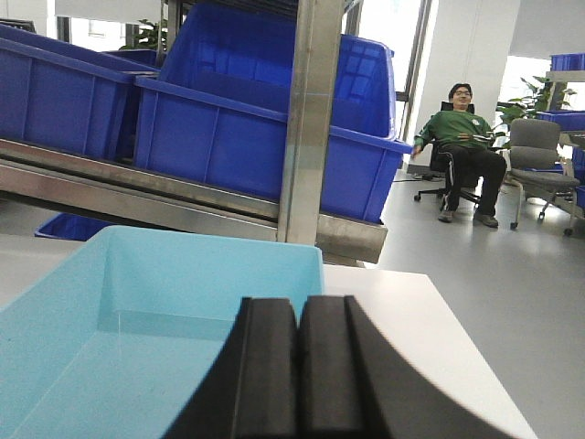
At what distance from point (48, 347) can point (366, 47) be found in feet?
2.730

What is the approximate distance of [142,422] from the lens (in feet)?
1.232

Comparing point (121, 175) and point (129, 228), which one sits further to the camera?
point (121, 175)

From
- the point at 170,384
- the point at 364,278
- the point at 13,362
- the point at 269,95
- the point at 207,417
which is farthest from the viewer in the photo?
the point at 269,95

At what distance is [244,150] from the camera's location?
753 millimetres

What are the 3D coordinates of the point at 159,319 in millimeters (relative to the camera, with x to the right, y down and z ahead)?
(-152, 132, 519)

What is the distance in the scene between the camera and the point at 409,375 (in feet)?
0.260

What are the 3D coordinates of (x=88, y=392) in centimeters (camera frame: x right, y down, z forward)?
(-17.9, 16.5, 39.9)

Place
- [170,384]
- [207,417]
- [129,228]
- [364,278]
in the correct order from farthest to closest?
1. [364,278]
2. [129,228]
3. [170,384]
4. [207,417]

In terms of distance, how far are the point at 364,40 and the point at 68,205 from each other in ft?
2.281

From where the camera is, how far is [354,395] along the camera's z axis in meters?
0.078

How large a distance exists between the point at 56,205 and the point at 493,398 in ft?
2.316

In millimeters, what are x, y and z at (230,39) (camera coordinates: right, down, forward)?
(-135, -363, 995)

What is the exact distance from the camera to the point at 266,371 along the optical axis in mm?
83

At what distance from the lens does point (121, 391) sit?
0.406 m

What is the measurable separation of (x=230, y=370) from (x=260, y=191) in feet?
2.236

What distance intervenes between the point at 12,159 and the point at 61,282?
44.5 centimetres

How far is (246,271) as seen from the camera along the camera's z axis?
51.0 centimetres

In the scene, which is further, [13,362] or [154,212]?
[154,212]

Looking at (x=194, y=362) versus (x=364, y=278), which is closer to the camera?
(x=194, y=362)

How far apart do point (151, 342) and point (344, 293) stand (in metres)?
0.284

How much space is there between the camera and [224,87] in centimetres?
104.9

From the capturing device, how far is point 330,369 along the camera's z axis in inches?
3.32
